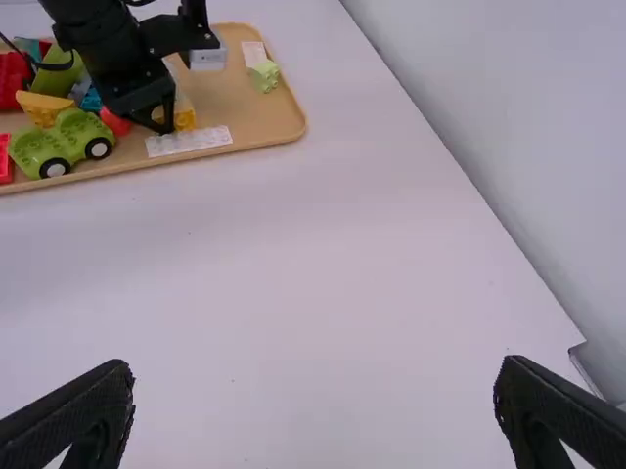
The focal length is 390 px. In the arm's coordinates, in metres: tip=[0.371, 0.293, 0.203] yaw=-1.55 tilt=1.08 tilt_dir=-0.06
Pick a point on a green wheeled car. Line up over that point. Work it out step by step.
Green wheeled car: pixel (64, 144)
Spot straight below the gripper: (275, 466)
Error right in the picture ≈ -0.237 m
Error up in the picture ≈ 0.286 m
Picture right, in the arm's axes = (cos(yaw), sin(yaw)) = (cos(-1.55), sin(-1.55)) = (0.021, -1.000)
Picture up, in the arm's axes = (-sin(yaw), cos(yaw)) = (1.000, 0.021)
Move = error right · picture right + error up · picture up = -0.237 · (0.021, -1.000) + 0.286 · (1.000, 0.021) = (0.281, 0.243) m
New position = tip + move = (0.371, 0.293) + (0.281, 0.243) = (0.652, 0.536) m
Distance to move = √(0.281² + 0.243²) = 0.371 m
Lined up already (within 0.02 m)? 0.371 ≥ 0.02, so no
